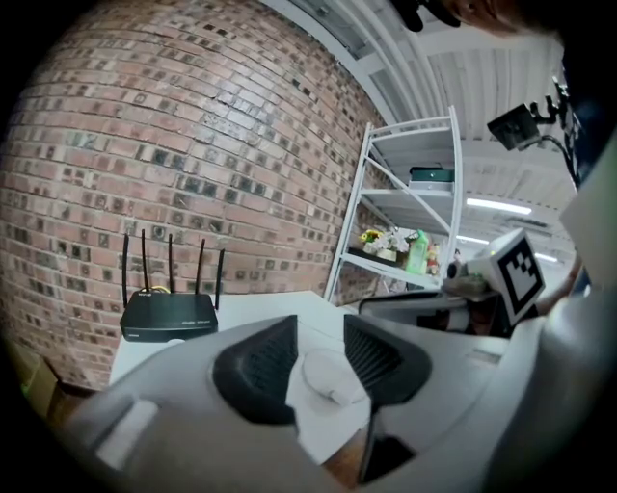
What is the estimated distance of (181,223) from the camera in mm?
380

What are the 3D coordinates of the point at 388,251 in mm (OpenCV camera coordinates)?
(420, 42, 760)

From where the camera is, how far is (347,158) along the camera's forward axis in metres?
0.815

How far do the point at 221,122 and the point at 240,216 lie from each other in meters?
0.360

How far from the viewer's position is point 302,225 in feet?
2.323

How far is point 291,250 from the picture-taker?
696 millimetres

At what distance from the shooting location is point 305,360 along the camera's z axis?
317 mm

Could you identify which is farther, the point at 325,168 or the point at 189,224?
the point at 325,168

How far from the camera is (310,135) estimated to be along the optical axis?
0.619m

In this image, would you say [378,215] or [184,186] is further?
[378,215]

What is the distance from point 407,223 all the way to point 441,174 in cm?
69.7

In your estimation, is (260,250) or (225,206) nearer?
(225,206)

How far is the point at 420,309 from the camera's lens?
3.84 inches

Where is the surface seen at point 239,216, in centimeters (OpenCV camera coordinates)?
(-28.0, -10.8, 51.0)

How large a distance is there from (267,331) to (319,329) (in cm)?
48.2

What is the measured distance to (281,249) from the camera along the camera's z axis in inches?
25.85

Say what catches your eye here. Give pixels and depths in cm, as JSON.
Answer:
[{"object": "white rounded form", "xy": [327, 377], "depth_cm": 27.4}]

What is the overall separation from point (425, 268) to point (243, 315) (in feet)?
2.891
